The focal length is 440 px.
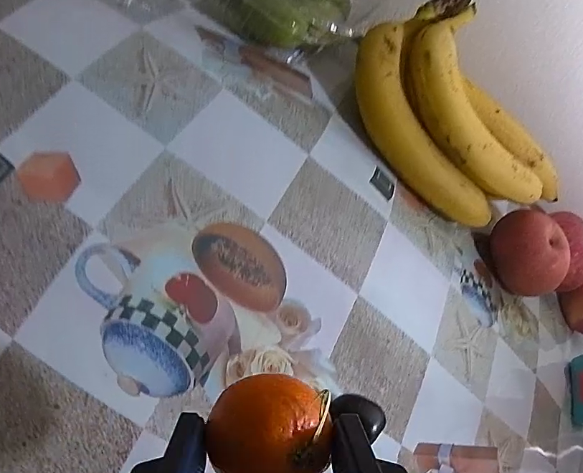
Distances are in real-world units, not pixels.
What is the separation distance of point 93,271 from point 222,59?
0.17 metres

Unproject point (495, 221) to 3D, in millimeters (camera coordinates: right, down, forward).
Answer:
(191, -20, 382)

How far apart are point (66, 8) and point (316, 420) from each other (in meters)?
0.27

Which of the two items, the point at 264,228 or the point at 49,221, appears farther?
the point at 264,228

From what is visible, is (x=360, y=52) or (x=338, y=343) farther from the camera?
(x=360, y=52)

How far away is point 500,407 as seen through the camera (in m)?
0.28

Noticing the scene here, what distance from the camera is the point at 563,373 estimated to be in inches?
14.20

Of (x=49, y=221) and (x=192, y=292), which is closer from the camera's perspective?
(x=49, y=221)

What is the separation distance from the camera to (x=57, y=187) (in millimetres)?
180

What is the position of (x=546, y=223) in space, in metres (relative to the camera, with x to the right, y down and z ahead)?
(0.209, -0.018, 0.319)

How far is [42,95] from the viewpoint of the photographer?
193 millimetres

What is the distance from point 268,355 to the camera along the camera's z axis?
0.20m

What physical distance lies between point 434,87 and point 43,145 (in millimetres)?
243

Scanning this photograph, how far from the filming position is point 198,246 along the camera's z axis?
0.21m

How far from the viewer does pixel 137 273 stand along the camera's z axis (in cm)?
18.5

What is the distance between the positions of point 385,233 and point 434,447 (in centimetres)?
13.7

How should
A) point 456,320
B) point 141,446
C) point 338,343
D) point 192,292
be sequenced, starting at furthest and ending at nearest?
point 456,320 > point 338,343 > point 192,292 > point 141,446

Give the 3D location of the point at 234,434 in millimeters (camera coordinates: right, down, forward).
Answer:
(-13, 48, 98)

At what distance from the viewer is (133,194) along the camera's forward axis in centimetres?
19.9

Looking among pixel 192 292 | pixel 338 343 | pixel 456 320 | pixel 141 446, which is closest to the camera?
pixel 141 446

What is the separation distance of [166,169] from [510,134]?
0.27m

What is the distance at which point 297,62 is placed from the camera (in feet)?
1.04

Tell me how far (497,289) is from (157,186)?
0.904ft
